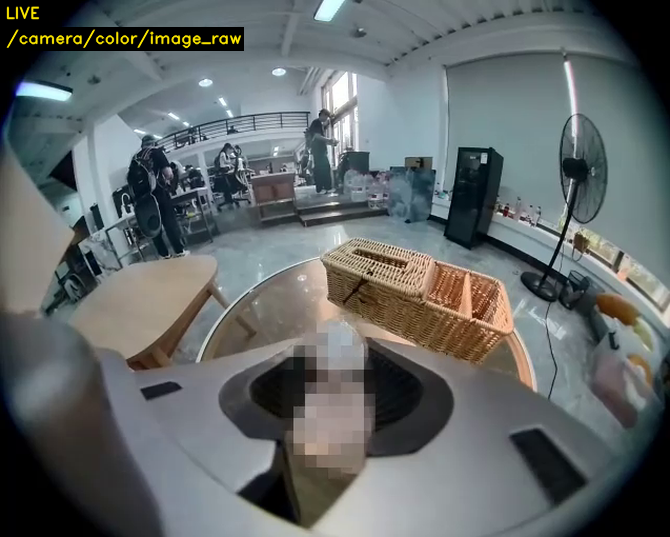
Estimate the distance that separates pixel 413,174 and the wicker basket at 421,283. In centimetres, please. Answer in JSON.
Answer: {"estimate_cm": 238}
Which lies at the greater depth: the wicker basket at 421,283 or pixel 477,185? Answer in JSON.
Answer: {"estimate": "pixel 477,185"}
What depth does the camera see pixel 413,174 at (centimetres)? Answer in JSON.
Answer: {"estimate_cm": 191}
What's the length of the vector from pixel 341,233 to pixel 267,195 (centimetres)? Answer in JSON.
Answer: {"estimate_cm": 128}
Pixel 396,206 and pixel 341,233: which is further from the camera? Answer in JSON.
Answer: {"estimate": "pixel 396,206"}
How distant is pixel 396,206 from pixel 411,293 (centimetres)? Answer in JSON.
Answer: {"estimate_cm": 262}
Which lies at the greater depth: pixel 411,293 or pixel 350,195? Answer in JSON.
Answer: {"estimate": "pixel 350,195"}
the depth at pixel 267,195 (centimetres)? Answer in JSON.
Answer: {"estimate_cm": 217}
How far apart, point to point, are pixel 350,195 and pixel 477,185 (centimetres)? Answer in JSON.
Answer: {"estimate_cm": 221}
